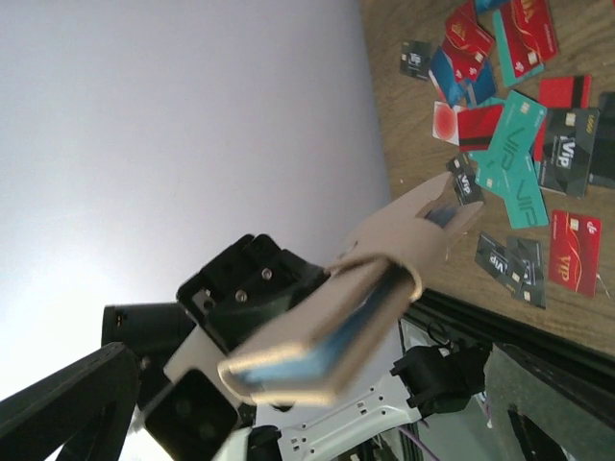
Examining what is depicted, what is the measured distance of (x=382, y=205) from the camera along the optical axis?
0.834 metres

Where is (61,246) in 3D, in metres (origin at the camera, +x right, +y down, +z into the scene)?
(-0.449, 0.029, 0.682)

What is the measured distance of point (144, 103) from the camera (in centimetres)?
70.2

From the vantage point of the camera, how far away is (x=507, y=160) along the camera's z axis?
0.452m

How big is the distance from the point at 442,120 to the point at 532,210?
0.644ft

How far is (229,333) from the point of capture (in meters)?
0.203

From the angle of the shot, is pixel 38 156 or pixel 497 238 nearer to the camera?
pixel 497 238

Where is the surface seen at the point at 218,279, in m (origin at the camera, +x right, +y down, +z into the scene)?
(-0.055, 0.031, 0.236)

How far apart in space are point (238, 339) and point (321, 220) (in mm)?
610

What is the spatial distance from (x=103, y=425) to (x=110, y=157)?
2.335ft

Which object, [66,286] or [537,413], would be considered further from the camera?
[66,286]

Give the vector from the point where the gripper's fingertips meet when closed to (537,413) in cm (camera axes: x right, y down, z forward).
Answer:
(4.5, 0.2, -2.1)

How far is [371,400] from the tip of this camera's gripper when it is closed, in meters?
0.473

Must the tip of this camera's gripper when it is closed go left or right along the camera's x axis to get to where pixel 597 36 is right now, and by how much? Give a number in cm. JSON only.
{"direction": "right", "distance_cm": 25.6}

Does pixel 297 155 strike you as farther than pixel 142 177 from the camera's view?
Yes

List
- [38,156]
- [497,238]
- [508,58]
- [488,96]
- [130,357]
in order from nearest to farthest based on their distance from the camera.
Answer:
1. [130,357]
2. [508,58]
3. [488,96]
4. [497,238]
5. [38,156]

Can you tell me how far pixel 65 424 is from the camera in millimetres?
68

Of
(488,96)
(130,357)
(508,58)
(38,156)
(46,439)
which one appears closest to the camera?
(46,439)

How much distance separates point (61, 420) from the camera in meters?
0.067

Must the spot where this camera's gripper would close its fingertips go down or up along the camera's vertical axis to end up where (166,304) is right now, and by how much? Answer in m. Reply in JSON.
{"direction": "down", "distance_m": 0.024}

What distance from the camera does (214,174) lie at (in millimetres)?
742

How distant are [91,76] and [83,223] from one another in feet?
0.884

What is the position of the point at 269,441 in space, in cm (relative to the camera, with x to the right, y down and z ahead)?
(-5.0, 29.5, 52.0)

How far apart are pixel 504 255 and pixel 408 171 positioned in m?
0.247

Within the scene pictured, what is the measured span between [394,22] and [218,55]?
1.106ft

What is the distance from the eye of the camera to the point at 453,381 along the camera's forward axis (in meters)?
0.505

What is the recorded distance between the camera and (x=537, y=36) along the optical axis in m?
0.381
